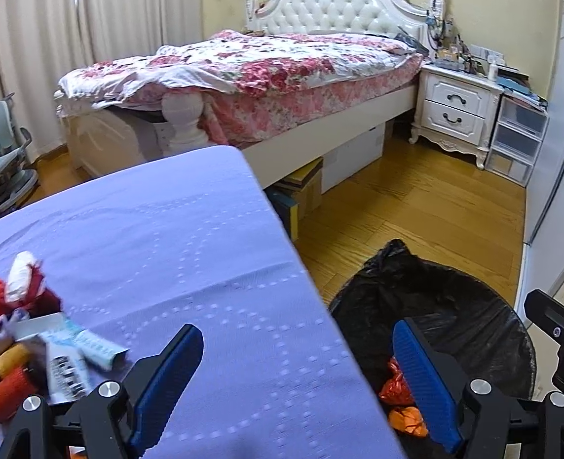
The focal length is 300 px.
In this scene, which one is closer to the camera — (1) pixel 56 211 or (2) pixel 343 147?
(1) pixel 56 211

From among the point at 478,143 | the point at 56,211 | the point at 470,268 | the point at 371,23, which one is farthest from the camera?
the point at 371,23

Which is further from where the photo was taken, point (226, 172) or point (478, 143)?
point (478, 143)

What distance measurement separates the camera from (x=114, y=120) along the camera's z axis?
90.3cm

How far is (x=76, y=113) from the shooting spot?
4.060 feet

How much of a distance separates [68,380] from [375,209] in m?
1.29

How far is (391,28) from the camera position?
5.854ft

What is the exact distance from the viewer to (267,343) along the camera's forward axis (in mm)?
168

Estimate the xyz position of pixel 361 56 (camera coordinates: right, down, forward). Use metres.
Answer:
(0.336, -0.760, 1.135)

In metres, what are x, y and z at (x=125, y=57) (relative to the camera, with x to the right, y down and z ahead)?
(-1.513, -1.672, 2.277)

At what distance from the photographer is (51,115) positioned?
1.99 m

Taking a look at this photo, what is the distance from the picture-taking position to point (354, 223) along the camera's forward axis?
121.8cm

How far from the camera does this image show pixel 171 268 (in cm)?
22.2

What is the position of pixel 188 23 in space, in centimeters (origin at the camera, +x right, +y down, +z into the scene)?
(-101.7, -222.2, 259.2)

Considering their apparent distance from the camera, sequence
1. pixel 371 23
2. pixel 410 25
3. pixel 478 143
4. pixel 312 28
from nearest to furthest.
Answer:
1. pixel 478 143
2. pixel 410 25
3. pixel 371 23
4. pixel 312 28

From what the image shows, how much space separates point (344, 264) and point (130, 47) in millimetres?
2817

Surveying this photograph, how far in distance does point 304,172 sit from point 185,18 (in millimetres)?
2730

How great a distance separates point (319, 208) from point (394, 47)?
3.204ft

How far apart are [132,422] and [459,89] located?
197.7 centimetres

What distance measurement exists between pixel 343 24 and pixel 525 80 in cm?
144.3

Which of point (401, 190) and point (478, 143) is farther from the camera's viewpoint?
point (478, 143)

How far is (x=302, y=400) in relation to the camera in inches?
5.47

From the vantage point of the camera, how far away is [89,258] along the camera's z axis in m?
0.24
